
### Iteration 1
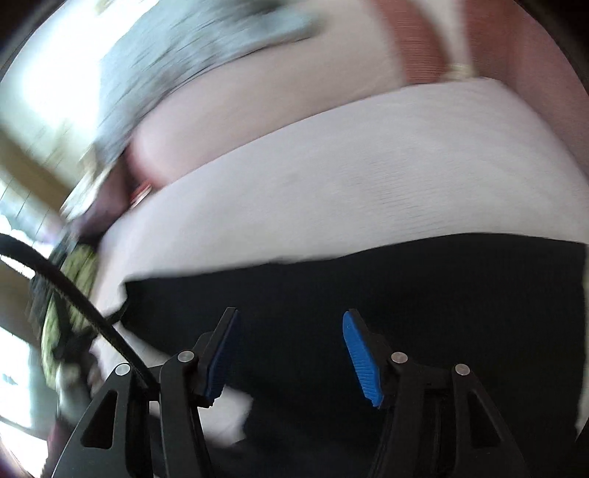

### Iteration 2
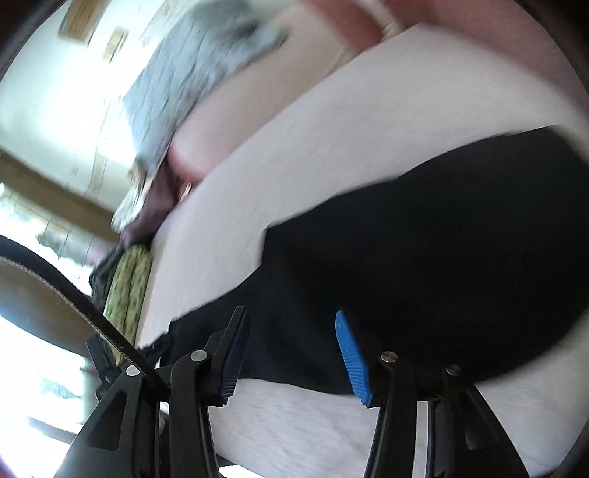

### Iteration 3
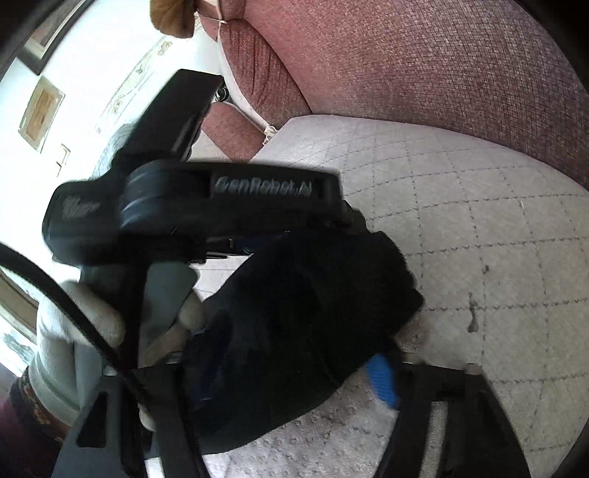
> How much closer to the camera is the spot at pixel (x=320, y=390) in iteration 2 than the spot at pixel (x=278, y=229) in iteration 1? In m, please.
0.074
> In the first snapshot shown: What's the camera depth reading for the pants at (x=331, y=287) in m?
0.168
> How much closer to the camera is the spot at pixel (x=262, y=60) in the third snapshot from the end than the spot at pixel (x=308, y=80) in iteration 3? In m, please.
0.130
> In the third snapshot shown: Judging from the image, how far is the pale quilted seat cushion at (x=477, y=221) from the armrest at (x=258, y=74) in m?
0.601
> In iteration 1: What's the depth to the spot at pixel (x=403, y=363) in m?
0.069
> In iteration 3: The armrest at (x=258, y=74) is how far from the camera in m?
0.451
